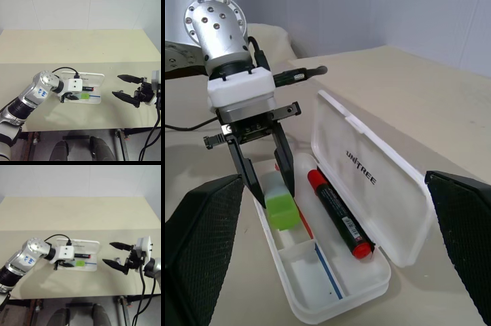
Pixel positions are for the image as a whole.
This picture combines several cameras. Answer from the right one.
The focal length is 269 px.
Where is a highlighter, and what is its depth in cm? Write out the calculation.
Pixel: (281, 208)
Opposite edges: (264, 205), (292, 196)
Apparent span = √((292 - 264)² + (205 - 196)²) = 29 px
Actual span ≈ 2.8 cm
Distance = focal length × actual span / apparent span = 269 × 2.8 / 29 = 26.0 cm
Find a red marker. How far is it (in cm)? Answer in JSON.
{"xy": [336, 212], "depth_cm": 26.1}
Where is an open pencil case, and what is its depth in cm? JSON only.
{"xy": [324, 292], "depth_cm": 21.6}
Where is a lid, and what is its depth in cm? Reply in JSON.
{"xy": [372, 170], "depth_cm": 24.5}
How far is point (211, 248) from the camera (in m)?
0.071
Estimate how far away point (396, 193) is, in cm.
21.8
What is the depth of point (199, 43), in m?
0.243
